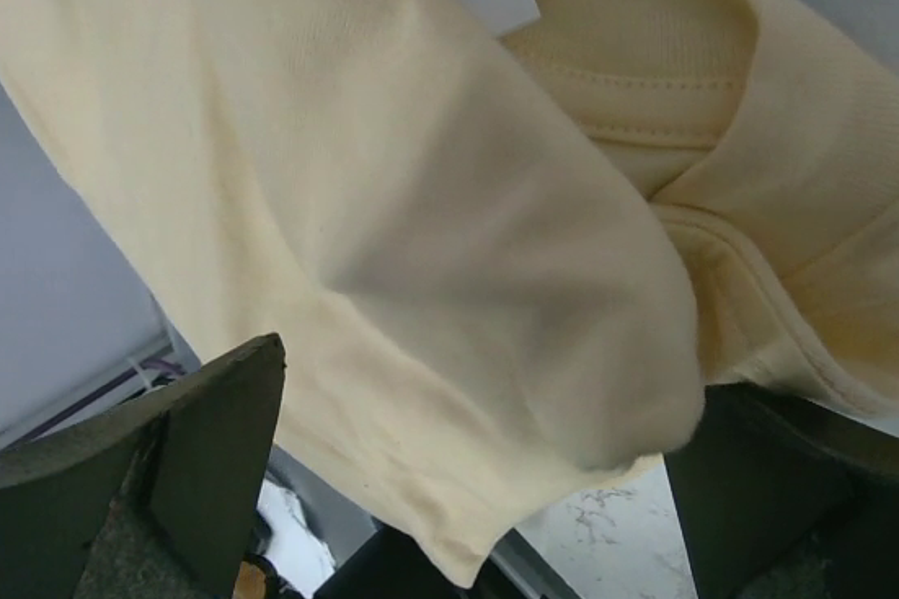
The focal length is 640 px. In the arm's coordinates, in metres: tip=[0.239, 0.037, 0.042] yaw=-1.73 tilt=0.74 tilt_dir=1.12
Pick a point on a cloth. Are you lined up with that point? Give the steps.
Cloth: at (315, 154)
Spot straight below the gripper: (463, 350)
Offset right in the picture ≈ -0.017 m
Offset up in the picture ≈ 0.053 m
Picture right, in the arm's axes = (cos(yaw), sin(yaw)) = (cos(-1.73), sin(-1.73)) = (-0.159, -0.987)
Picture up, in the arm's axes = (-sin(yaw), cos(yaw)) = (0.987, -0.159)
Move = offset right × picture right + offset up × picture up = -0.017 × (-0.159, -0.987) + 0.053 × (0.987, -0.159) = (0.055, 0.008) m
New position = tip + move = (0.239, 0.037) + (0.055, 0.008) = (0.294, 0.045) m
Distance to move = √(0.055² + 0.008²) = 0.056 m
Lined up (within 0.02 m)? 0.056 ≥ 0.02, so no
